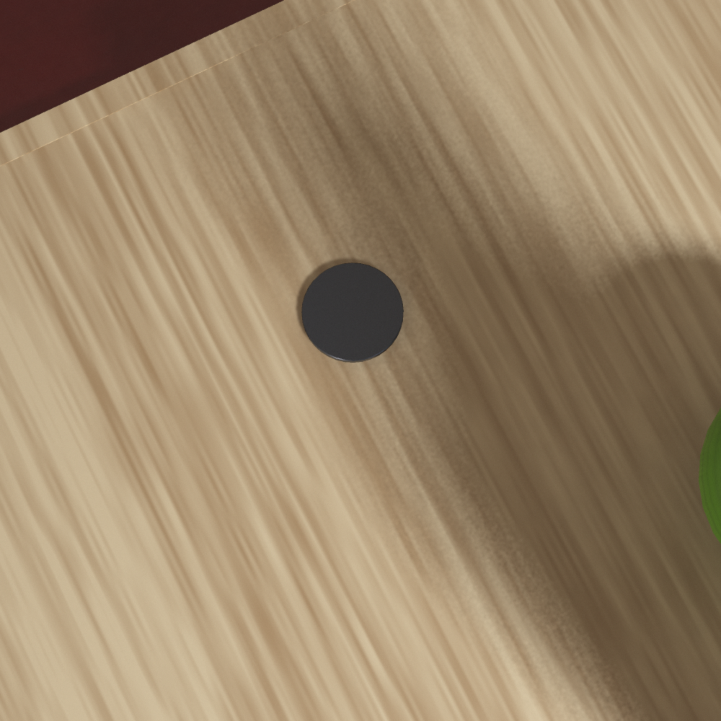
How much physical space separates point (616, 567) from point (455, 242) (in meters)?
0.090

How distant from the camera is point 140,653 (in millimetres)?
486

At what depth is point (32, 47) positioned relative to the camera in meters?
1.224

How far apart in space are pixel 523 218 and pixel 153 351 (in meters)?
0.099

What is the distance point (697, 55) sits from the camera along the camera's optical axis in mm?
523

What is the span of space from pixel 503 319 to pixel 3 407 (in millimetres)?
125

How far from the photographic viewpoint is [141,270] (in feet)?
1.669

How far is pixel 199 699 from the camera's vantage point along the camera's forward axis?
1.585ft

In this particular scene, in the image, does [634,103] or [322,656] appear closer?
[322,656]

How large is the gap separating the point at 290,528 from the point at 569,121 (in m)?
0.126

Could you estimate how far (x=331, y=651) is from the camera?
486mm

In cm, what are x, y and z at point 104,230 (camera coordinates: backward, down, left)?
(-51.1, -3.3, 6.4)

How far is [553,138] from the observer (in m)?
0.517

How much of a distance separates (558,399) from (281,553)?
3.07 inches

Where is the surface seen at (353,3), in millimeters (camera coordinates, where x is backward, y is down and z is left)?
(-526, -92, 2)

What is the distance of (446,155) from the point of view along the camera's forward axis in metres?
0.516

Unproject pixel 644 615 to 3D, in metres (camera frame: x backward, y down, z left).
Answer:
(-0.488, 0.061, -0.068)

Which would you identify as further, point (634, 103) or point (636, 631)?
point (634, 103)

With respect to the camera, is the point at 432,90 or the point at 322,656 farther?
the point at 432,90

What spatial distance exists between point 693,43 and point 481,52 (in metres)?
0.055

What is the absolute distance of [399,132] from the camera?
51.8cm
